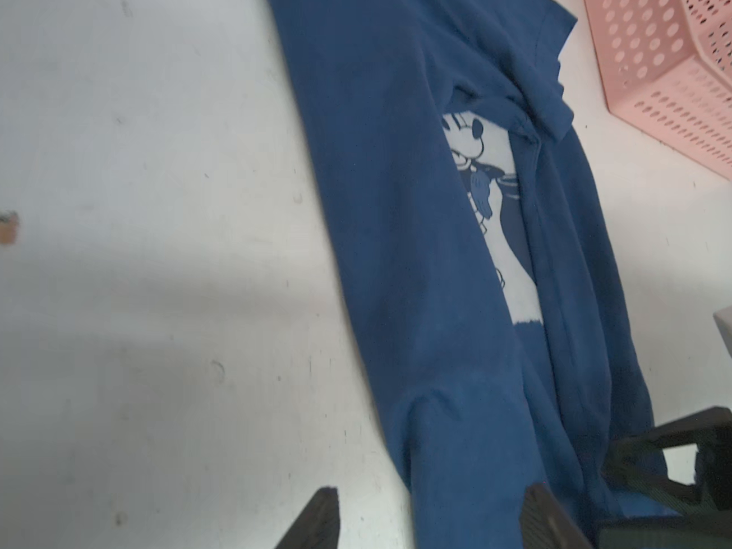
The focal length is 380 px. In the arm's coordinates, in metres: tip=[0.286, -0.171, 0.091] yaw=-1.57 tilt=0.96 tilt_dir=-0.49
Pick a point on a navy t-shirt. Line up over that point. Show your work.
Navy t-shirt: at (395, 152)
Going straight down, the gripper lands at: (300, 458)
Error right in the image ~ 0.030 m
Error up in the image ~ 0.138 m
Image right, in the arm's axes = (cos(yaw), sin(yaw)) = (cos(-1.57), sin(-1.57)) = (0.001, -1.000)
Image up, in the arm's axes = (-sin(yaw), cos(yaw)) = (1.000, 0.001)
Move = error right * image right + error up * image up = 0.030 * (0.001, -1.000) + 0.138 * (1.000, 0.001) = (0.138, -0.030) m
Target = tip + move = (0.286, -0.171) + (0.138, -0.030) = (0.424, -0.201) m
Length of the move = sqrt(0.138**2 + (-0.030)**2) = 0.141 m
Lined up to begin with (within 0.02 m)? 0.141 >= 0.02, so no
